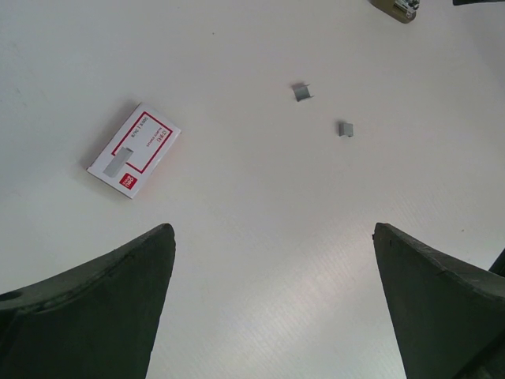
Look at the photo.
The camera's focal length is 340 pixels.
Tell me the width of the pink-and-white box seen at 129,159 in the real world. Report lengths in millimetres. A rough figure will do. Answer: 37
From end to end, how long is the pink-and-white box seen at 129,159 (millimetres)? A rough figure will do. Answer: 67
